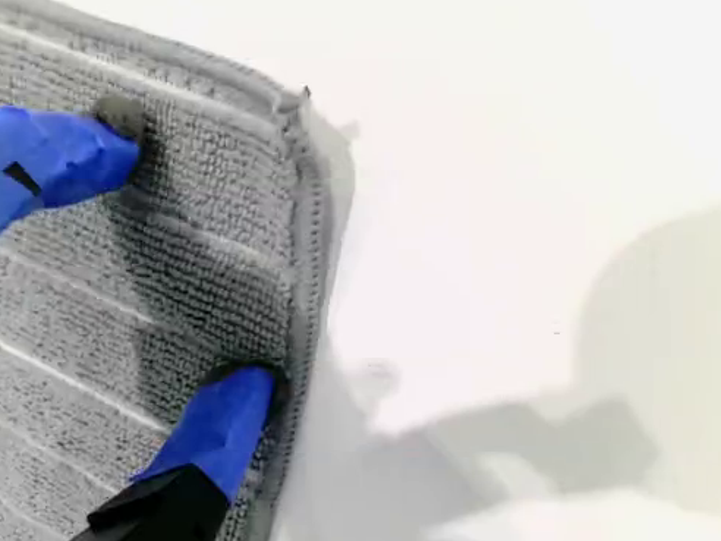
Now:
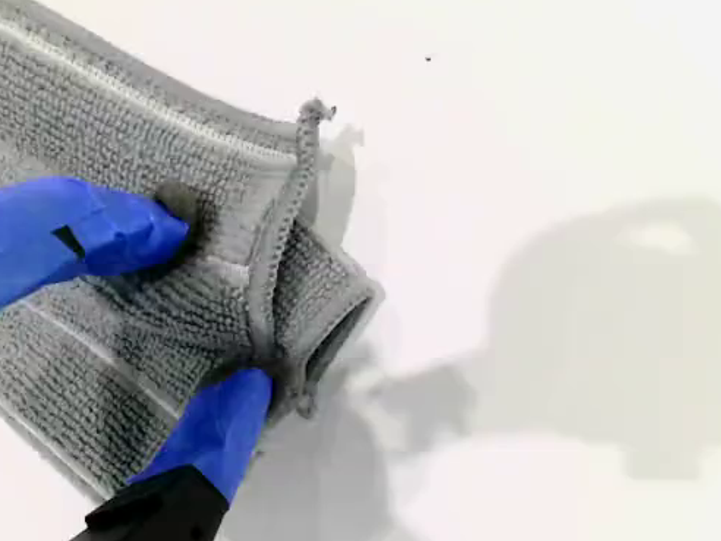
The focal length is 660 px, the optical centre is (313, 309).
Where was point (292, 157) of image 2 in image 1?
moved
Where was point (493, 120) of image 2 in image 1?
out of view
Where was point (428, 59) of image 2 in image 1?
out of view
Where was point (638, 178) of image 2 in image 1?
out of view
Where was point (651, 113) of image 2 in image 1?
out of view
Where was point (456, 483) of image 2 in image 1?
out of view
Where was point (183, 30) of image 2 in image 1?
out of view
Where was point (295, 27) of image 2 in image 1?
out of view
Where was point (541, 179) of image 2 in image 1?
out of view
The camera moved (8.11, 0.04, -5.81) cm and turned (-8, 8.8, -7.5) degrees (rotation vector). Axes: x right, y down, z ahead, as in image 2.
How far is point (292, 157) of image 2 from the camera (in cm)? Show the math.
Match in image 1: it moved, so can't triangulate
Depth ≈ 14.3 cm
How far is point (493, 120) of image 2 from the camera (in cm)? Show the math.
Match in image 1: out of view, so can't triangulate
Depth ≈ 13.4 cm
